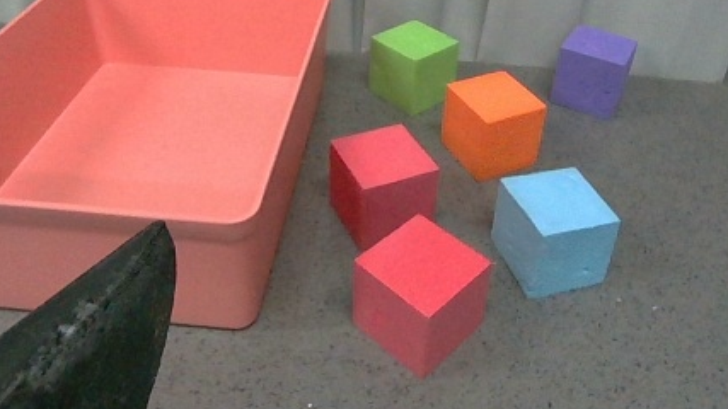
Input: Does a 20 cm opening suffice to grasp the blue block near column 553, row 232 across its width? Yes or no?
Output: Yes
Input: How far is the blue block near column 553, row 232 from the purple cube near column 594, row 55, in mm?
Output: Approx. 255 mm
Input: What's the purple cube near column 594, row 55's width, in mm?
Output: Approx. 64 mm
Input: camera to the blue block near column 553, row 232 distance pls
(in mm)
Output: Approx. 428 mm
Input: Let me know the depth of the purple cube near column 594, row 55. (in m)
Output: Approx. 0.628 m
